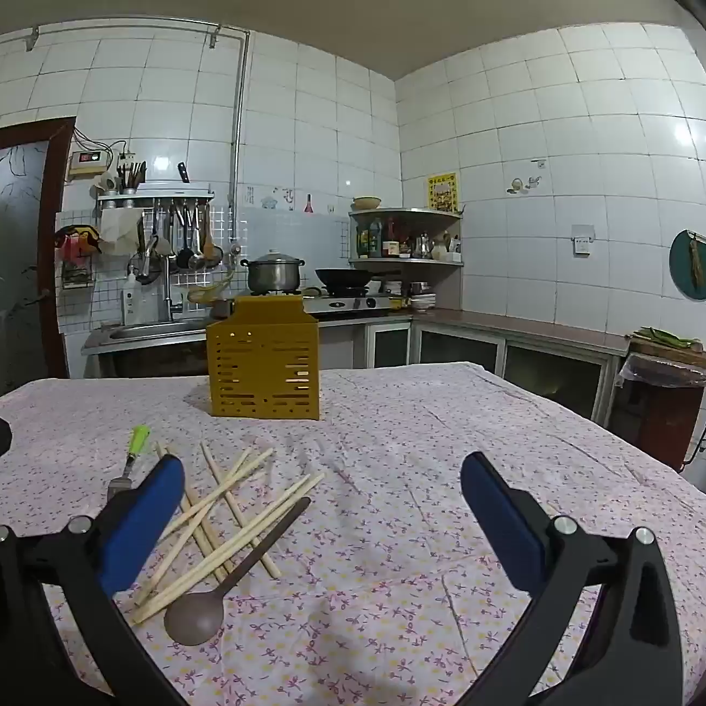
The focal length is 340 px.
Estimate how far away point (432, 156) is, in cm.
199.0
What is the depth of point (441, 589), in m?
0.165
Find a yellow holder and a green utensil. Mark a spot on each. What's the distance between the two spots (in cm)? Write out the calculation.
Yellow holder: pixel (264, 359), depth: about 43.4 cm
Green utensil: pixel (134, 452), depth: about 32.7 cm
Difference across the image: about 17.3 cm
Depth difference = 43.4 - 32.7 = 10.7 cm
Total distance = sqrt(difference across the image^2 + depth difference^2) = sqrt(17.3^2 + 10.7^2) = 20.3 cm
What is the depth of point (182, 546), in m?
0.205
